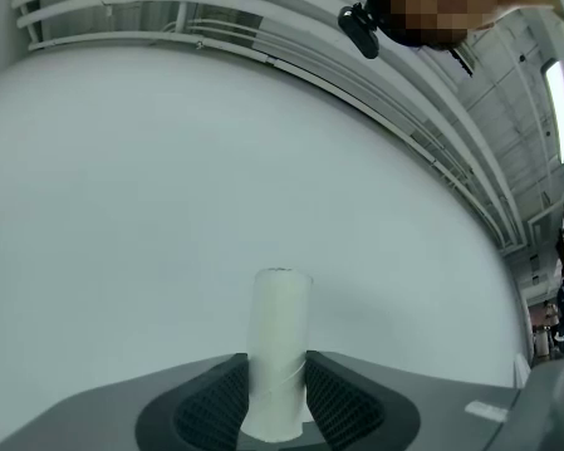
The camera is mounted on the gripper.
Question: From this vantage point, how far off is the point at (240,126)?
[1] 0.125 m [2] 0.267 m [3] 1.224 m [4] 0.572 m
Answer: 4

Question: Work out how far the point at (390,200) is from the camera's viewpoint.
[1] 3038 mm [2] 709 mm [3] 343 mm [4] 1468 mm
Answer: 2

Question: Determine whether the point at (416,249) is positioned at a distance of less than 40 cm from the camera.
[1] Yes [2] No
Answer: 2

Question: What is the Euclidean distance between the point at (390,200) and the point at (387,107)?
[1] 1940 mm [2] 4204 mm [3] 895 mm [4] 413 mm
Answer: 3

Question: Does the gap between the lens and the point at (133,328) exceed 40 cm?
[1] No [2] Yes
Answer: 1

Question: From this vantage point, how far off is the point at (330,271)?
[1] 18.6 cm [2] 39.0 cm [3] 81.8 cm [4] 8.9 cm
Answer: 2

